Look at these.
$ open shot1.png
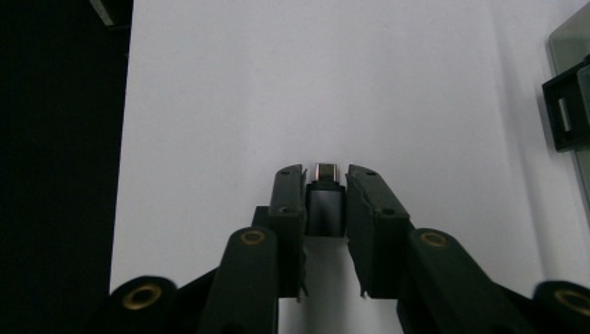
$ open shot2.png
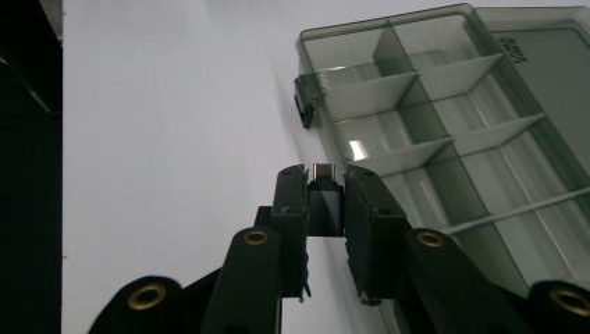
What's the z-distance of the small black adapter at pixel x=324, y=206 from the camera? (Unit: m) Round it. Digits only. 0.09
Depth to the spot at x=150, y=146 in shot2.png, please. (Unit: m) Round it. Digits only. 0.21
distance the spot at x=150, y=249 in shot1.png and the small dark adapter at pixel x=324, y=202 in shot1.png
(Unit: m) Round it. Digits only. 0.07
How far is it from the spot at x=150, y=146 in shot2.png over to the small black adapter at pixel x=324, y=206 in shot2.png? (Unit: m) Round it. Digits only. 0.16
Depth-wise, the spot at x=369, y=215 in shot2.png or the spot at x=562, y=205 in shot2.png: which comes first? spot at x=369, y=215 in shot2.png
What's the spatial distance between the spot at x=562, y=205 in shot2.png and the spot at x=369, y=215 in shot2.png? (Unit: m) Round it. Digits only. 0.20
